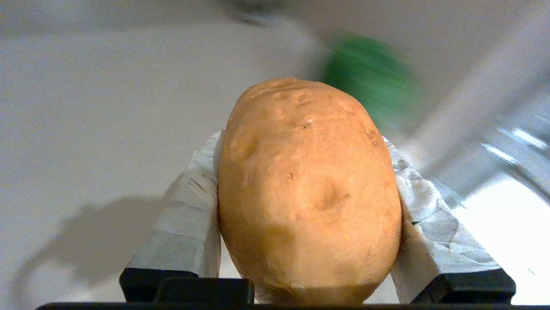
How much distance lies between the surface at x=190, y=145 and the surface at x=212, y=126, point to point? 0.031 metres.
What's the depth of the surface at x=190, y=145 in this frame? 0.249 metres.
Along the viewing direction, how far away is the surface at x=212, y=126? 0.267 metres.
